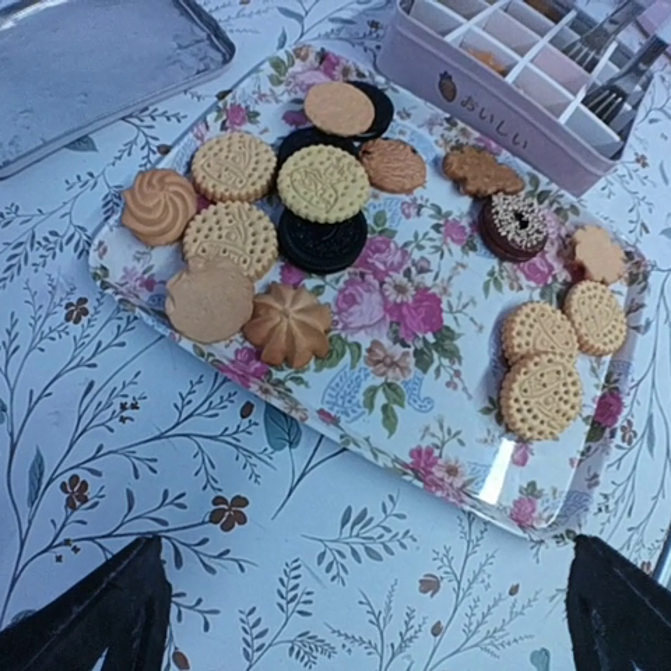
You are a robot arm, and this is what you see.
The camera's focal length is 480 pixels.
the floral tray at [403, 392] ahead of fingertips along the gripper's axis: 13.8 centimetres
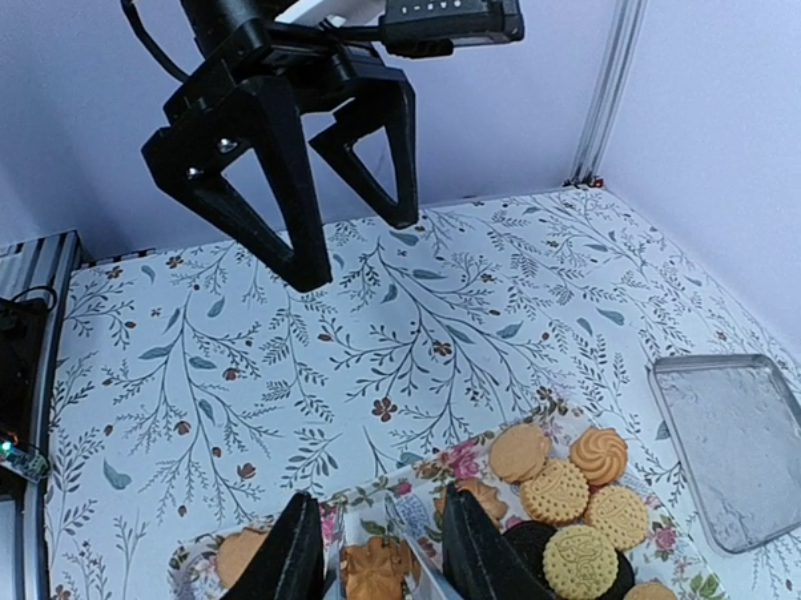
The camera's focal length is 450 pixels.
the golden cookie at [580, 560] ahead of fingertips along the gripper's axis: 5.4 centimetres
